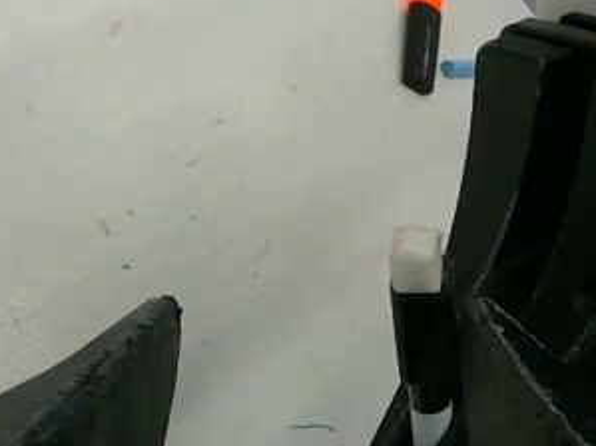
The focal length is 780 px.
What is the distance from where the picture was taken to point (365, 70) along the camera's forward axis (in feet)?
1.663

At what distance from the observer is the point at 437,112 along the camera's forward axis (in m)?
0.530

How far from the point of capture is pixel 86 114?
0.382m

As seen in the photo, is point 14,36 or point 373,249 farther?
point 373,249

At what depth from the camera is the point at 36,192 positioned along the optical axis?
0.353m

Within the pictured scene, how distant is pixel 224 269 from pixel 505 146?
23.8 cm

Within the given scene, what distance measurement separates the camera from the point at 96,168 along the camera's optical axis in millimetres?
373

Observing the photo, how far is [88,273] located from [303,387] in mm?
115

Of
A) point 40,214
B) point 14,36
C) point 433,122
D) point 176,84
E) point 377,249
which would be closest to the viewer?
point 40,214

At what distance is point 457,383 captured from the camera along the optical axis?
0.532 ft

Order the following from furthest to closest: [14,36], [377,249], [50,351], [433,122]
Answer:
[433,122] → [377,249] → [14,36] → [50,351]

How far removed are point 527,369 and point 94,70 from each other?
336 millimetres

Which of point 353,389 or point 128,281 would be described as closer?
point 128,281

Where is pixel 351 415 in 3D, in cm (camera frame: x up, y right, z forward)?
(-9.5, 2.7, 39.1)

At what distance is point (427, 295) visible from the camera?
0.490 feet

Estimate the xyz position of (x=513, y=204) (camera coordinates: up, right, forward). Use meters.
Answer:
(0.004, 0.047, 0.165)

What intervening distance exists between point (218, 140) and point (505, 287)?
27.0 centimetres

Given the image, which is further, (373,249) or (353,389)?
(373,249)

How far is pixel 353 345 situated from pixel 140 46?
0.193 m

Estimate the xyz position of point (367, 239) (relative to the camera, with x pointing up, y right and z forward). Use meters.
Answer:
(-0.009, 0.041, 0.446)

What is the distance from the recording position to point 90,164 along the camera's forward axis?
0.372m

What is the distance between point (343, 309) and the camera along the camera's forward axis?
1.364 feet

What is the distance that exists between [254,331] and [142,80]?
0.464 feet
